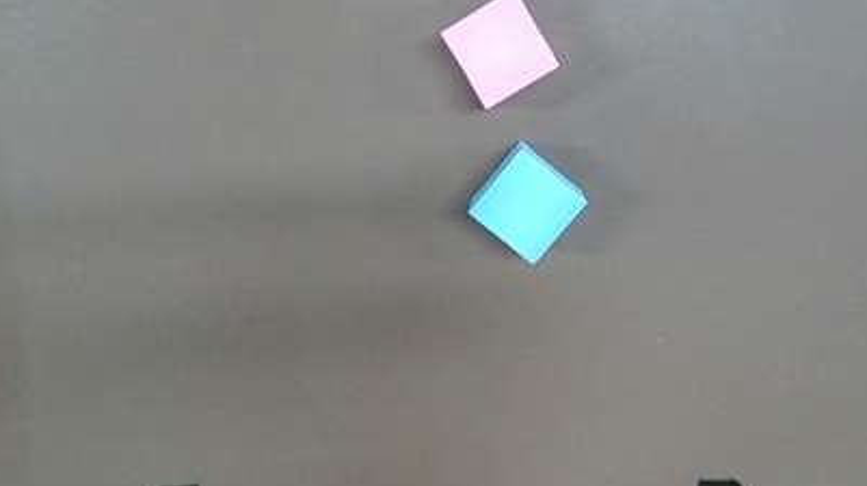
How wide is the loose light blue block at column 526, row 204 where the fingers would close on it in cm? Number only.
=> 6.2
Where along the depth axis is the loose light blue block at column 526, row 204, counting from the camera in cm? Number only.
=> 58.9
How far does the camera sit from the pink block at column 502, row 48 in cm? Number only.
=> 57.2
